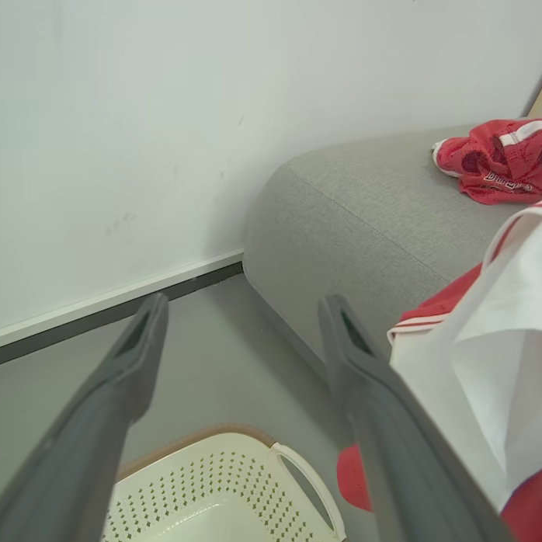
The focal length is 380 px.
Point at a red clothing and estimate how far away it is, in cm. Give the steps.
Position in the image: (519, 160)
Opposite edges: (512, 120), (515, 202)
Size in pixels = √((515 − 512)² + (202 − 120)²) = 82 px
True size ≈ 10.4 cm
Depth = focal length × true size ÷ size in pixels = 380 × 10.4 ÷ 82 = 48.2 cm
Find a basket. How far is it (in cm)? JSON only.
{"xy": [211, 502], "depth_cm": 50.6}
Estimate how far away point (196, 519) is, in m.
0.496
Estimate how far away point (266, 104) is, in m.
0.643
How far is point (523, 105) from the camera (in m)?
1.259
